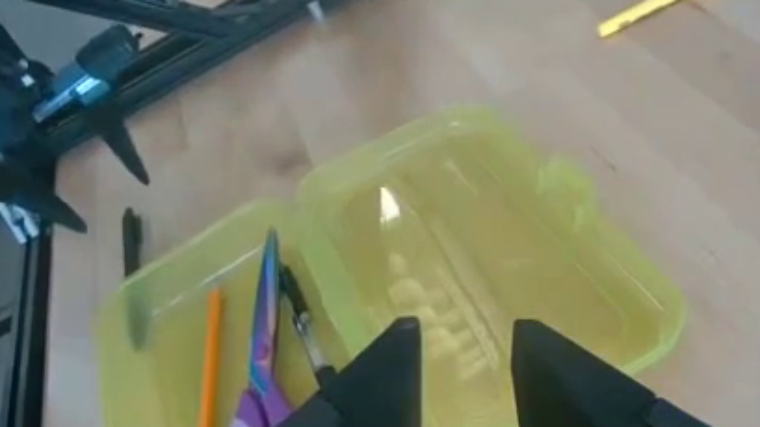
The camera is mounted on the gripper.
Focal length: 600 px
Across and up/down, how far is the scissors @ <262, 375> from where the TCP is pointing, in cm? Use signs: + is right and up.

[-9.3, -12.5]

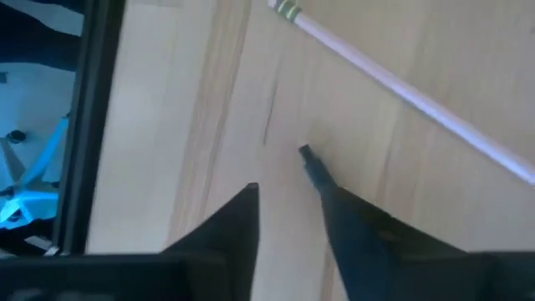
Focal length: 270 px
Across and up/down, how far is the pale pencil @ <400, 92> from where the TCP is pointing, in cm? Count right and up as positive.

[+5.8, +3.5]

